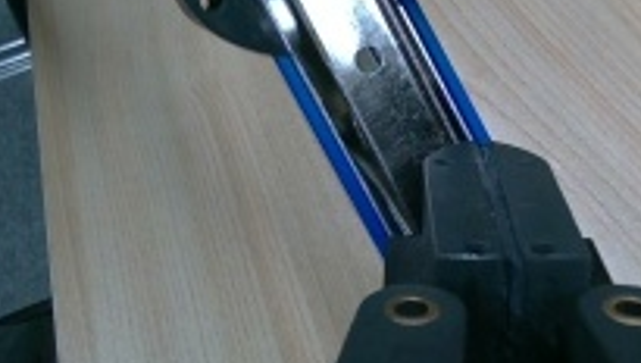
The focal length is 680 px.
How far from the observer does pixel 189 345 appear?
0.176 meters

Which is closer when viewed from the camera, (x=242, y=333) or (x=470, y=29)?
(x=242, y=333)

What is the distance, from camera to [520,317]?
0.242 ft

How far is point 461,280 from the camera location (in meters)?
0.074

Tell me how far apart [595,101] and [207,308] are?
0.397 ft

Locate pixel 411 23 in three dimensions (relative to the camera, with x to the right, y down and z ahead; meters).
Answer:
(0.013, -0.023, 0.096)

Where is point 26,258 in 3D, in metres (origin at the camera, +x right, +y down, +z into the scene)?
(-0.412, 0.108, 1.042)

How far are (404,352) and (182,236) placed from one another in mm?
141

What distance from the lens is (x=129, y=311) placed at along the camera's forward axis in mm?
186

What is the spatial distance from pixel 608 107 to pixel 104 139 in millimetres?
154

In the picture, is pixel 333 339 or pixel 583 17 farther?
pixel 583 17

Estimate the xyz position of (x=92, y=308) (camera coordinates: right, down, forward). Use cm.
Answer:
(-5.9, 3.3, 18.9)

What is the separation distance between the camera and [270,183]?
0.199 meters

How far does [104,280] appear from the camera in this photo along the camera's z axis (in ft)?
0.635

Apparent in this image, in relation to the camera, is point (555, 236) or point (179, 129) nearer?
point (555, 236)

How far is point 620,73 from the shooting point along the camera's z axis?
191 millimetres

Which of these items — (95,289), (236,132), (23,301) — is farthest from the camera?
(23,301)

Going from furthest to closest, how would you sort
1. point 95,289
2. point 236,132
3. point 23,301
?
point 23,301
point 236,132
point 95,289

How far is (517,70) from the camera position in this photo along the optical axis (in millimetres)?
201

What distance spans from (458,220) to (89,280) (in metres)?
0.140

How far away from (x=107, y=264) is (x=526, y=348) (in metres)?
0.146

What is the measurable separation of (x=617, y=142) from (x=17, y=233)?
3.410 feet

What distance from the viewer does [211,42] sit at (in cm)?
24.0
